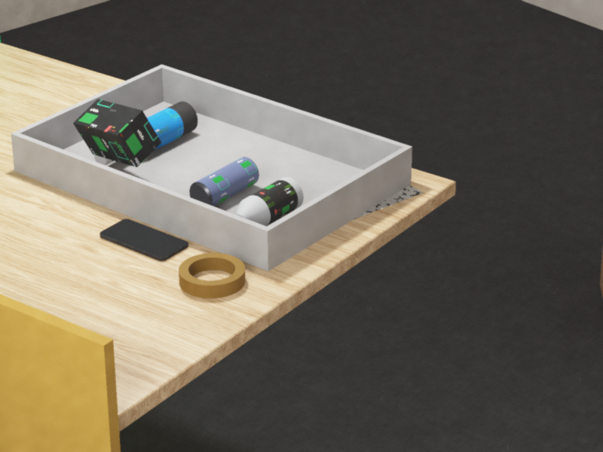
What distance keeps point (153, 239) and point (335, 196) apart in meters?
0.314

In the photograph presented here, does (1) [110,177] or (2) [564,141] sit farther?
(2) [564,141]

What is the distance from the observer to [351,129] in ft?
10.861

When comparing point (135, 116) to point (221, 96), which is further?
point (221, 96)

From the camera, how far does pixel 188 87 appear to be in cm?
353.9

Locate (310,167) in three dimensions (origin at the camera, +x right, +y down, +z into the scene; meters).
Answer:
(0.017, -0.106, 3.339)

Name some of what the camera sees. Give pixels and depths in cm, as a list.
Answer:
- bottle (272,202): 311.3 cm
- box (117,132): 317.1 cm

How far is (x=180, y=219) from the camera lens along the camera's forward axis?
3099 mm

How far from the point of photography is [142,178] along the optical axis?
3.306m

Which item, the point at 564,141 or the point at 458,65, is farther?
the point at 458,65

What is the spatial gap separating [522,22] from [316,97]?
0.969 metres

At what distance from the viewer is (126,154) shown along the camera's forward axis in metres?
3.201

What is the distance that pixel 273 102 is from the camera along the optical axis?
11.211 ft

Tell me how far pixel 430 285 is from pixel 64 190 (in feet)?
5.754

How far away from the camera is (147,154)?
10.567 feet

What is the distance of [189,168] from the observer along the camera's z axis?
334.0cm

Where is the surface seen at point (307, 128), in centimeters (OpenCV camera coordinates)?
(1.0, -17.9, 337.9)

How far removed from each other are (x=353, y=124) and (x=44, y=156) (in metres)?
2.537
